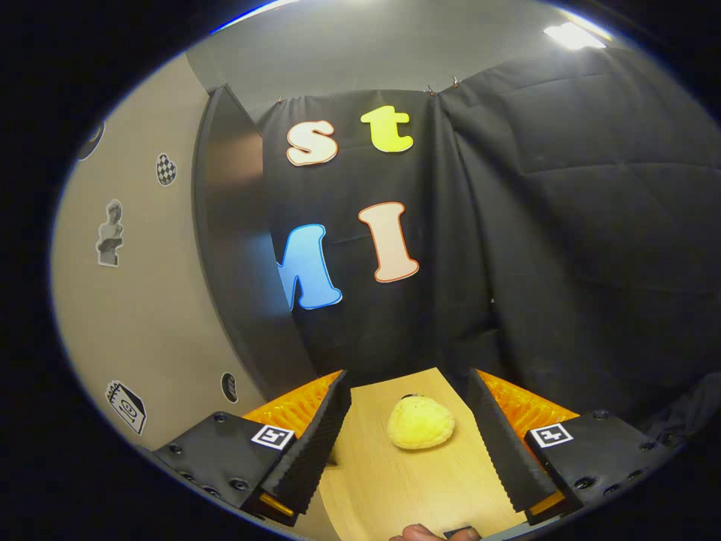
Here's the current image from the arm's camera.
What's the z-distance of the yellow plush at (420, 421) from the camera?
about 45.4 centimeters
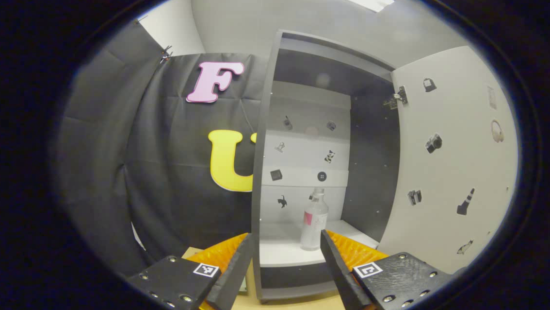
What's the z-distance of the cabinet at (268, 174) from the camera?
about 55.4 centimeters
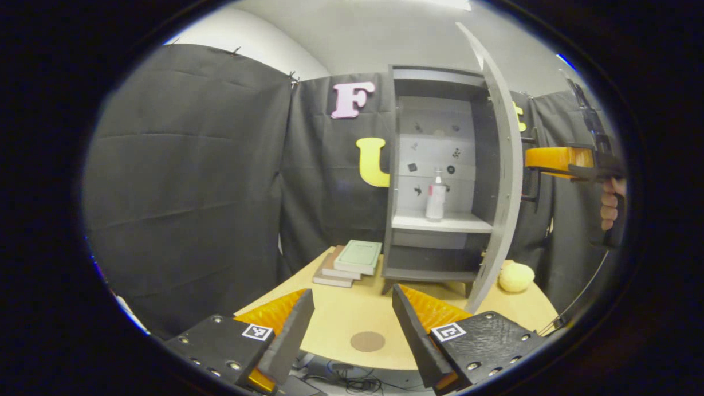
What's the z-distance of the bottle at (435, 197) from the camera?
about 57.9 centimeters
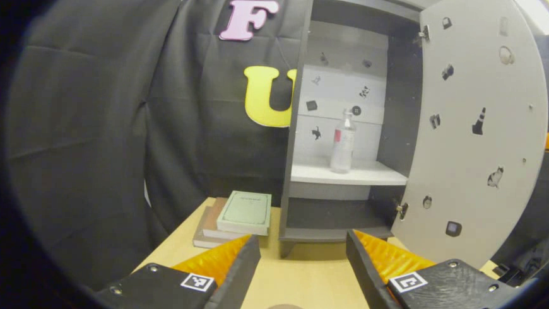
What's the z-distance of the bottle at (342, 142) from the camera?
about 54.4 centimeters
